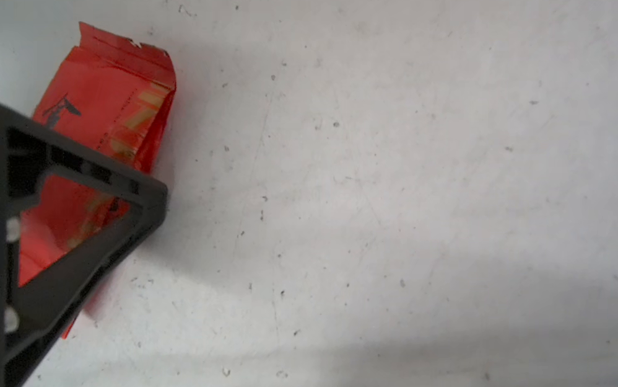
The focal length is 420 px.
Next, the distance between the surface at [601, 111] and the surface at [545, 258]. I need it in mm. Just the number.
41
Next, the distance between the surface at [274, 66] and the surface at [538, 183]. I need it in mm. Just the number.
97
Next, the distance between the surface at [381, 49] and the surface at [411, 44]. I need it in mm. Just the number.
10
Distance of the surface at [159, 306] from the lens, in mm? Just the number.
152
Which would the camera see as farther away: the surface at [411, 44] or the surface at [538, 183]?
surface at [411, 44]
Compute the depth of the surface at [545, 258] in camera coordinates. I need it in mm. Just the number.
107
